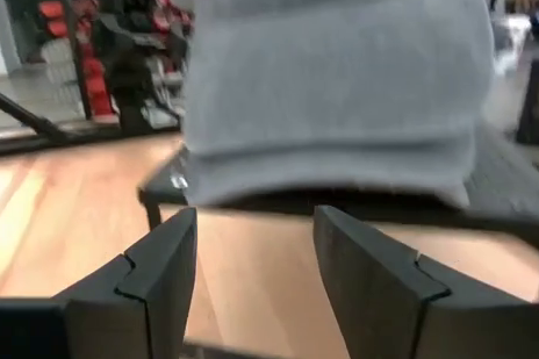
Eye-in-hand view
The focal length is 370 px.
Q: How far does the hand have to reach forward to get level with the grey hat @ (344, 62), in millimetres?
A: 68 millimetres
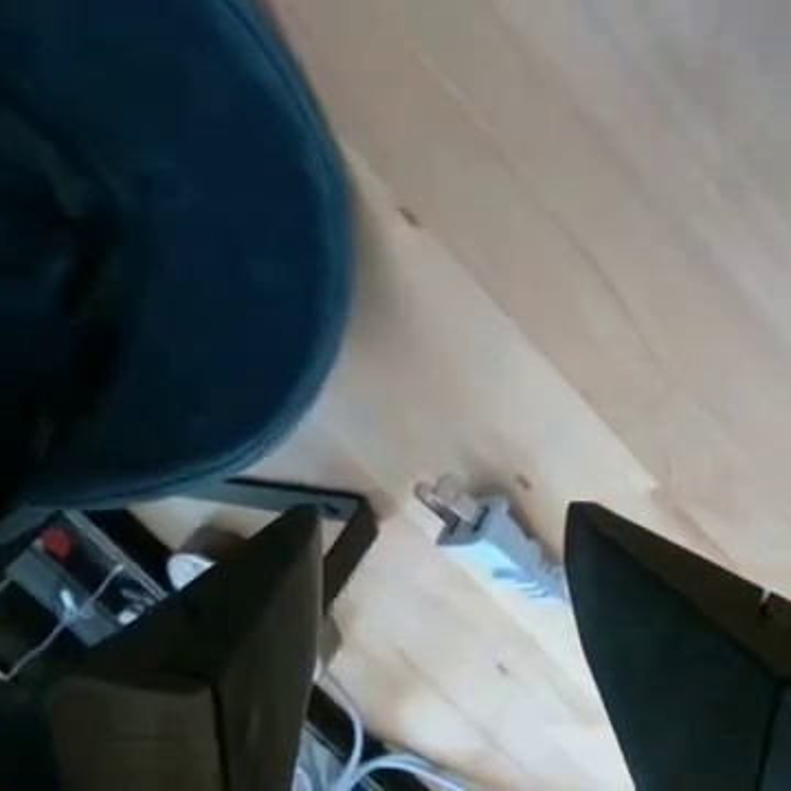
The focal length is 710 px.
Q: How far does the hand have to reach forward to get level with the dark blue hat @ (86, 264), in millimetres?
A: 118 millimetres
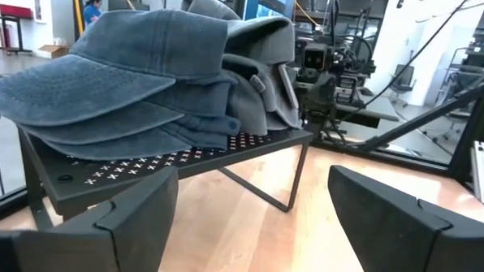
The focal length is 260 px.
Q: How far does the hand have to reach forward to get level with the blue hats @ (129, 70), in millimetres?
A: 123 millimetres
